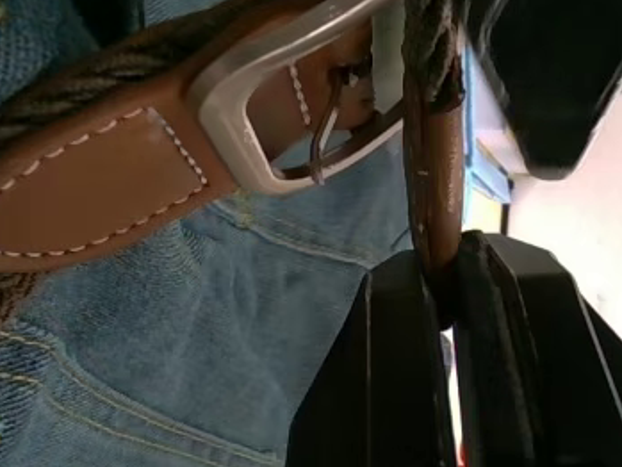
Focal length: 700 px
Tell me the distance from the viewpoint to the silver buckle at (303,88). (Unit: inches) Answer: 4.1
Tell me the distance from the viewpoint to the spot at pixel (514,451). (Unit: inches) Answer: 2.3
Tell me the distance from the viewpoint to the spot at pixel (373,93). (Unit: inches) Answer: 4.2
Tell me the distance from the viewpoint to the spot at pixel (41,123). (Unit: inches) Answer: 4.0
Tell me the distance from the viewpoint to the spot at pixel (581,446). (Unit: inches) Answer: 2.3
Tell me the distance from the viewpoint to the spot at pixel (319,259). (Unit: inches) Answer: 11.6
